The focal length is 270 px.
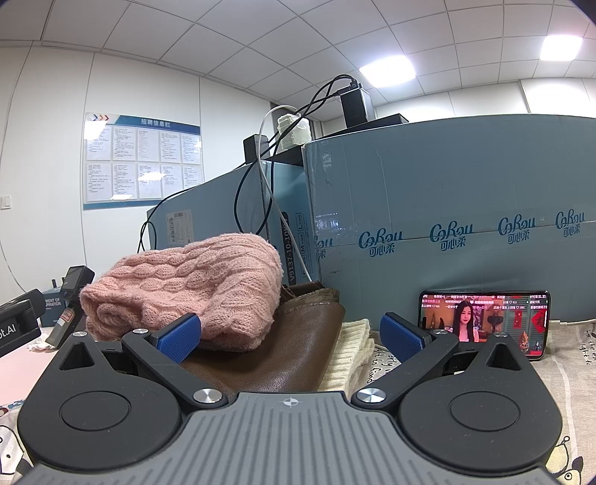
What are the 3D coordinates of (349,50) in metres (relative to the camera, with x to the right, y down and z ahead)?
(0.611, -2.010, 2.259)

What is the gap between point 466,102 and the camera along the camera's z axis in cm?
276.6

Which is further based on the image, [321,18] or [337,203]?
[321,18]

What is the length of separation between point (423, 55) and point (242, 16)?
6.274ft

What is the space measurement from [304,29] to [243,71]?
0.900m

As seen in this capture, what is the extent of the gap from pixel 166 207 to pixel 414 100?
12.486 feet

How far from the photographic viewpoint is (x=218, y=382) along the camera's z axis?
0.607ft

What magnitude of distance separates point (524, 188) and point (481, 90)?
388.2 centimetres

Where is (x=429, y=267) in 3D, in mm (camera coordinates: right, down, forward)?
(154, 21, 279)

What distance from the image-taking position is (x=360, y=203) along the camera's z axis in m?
0.309

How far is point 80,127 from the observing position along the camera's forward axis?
161.6 cm

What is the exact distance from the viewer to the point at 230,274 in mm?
259

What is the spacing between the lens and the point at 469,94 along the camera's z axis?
8.929 feet

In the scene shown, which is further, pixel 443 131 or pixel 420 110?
pixel 420 110

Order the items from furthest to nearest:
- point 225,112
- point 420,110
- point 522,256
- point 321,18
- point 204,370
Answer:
1. point 420,110
2. point 225,112
3. point 321,18
4. point 522,256
5. point 204,370

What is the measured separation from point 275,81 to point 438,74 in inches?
78.94

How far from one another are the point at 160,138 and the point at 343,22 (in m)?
1.960

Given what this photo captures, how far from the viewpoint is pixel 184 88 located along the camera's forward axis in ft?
7.744

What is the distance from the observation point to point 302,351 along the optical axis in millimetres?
220

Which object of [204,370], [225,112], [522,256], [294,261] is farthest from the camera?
[225,112]

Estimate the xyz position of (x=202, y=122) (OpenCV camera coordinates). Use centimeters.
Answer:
(-88.8, -128.8, 255.2)

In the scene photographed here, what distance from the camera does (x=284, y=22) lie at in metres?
1.824
